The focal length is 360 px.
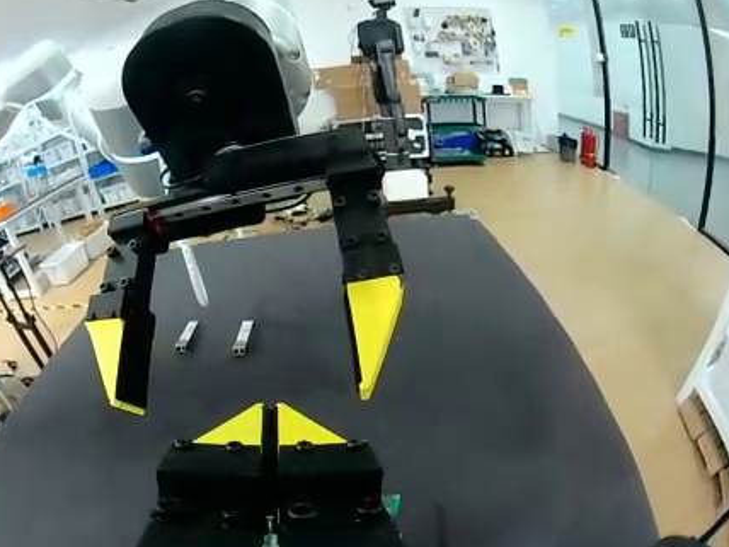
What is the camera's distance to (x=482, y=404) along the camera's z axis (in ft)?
0.99

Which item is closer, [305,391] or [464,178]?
[305,391]

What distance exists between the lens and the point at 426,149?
10.244ft

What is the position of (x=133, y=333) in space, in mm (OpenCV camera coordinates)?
(-91, 25, 122)

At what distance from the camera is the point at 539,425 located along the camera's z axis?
27.2 cm

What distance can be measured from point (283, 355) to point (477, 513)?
257 millimetres

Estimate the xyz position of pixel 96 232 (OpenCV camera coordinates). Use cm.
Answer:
(-235.2, -38.4, 253.6)

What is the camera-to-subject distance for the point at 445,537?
199 mm

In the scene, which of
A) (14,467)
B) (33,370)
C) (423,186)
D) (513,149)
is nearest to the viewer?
(14,467)

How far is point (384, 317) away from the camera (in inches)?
4.58

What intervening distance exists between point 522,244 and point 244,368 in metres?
2.05

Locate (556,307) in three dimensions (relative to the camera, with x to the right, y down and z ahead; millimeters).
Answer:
(925, 153, 1537)

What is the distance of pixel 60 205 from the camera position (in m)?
3.35

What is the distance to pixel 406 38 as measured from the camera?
10.742 ft

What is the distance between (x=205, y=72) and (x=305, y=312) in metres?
0.35

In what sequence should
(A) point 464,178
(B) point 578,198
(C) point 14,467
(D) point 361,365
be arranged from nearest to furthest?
(D) point 361,365
(C) point 14,467
(B) point 578,198
(A) point 464,178

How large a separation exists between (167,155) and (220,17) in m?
0.07

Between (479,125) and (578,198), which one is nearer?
(578,198)

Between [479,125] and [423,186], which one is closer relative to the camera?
[423,186]

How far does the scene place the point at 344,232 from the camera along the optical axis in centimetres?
13.5

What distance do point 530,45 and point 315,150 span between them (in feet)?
15.73

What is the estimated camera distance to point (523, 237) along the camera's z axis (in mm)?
2125

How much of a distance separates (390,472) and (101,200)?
4.82 metres
